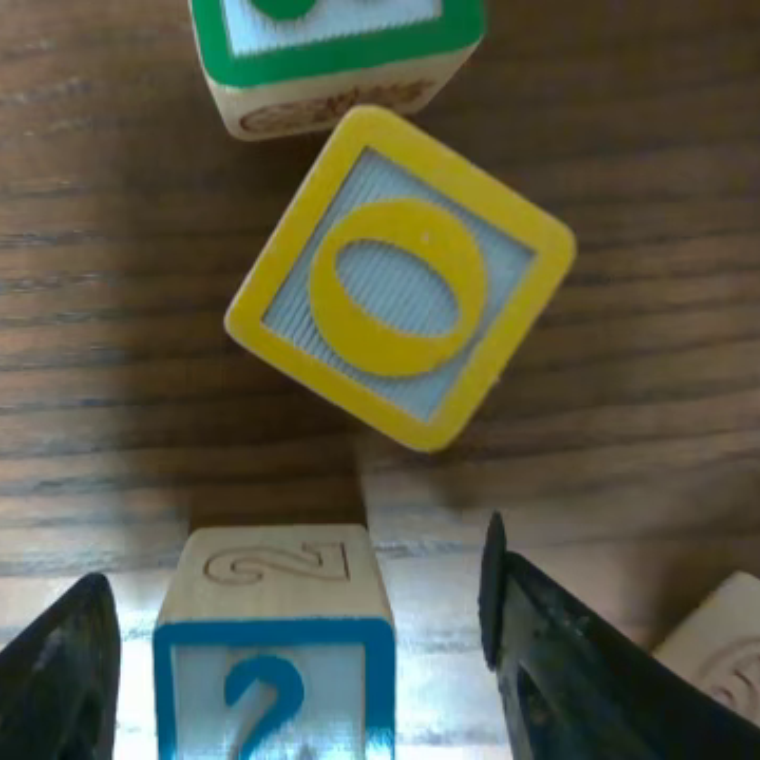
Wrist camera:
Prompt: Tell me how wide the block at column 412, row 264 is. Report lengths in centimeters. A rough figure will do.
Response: 3 centimetres

